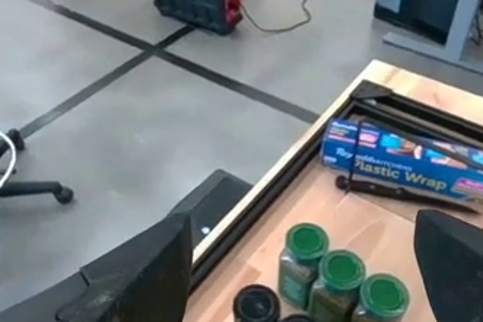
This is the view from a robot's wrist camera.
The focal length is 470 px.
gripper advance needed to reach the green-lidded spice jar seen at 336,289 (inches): 10.9
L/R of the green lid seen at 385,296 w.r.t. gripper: right
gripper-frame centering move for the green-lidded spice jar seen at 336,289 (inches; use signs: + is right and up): 2.5, -8.6
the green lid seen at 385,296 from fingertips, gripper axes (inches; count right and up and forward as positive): 4.3, -8.7, 10.5
